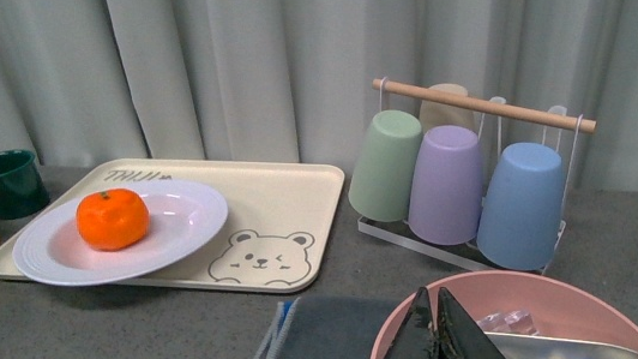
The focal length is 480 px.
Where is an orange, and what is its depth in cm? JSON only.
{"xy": [110, 216], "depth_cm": 53.3}
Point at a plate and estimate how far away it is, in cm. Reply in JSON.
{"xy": [187, 210], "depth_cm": 61.8}
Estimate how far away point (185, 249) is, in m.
0.531
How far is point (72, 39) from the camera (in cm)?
63.3
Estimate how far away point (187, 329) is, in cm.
46.6
